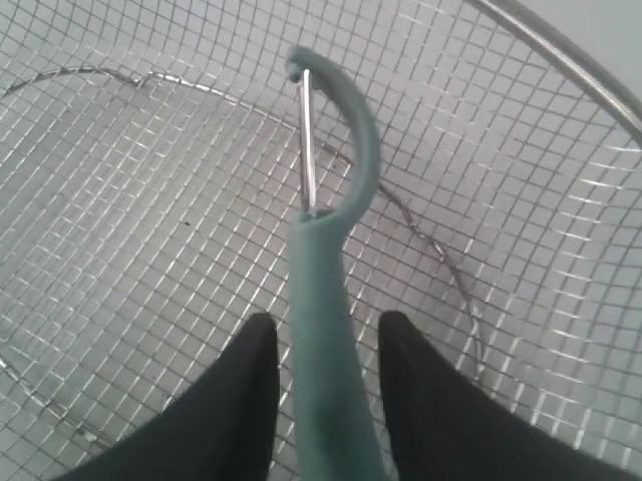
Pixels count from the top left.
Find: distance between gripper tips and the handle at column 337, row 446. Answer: approx. 1.3 inches
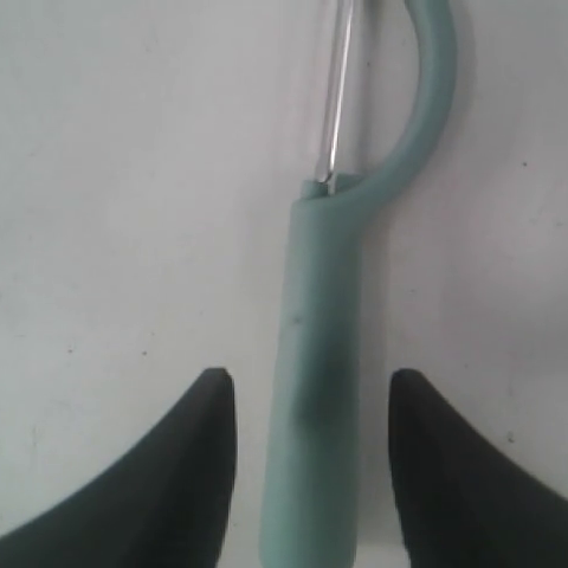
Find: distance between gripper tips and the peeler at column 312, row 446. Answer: approx. 0.9 inches
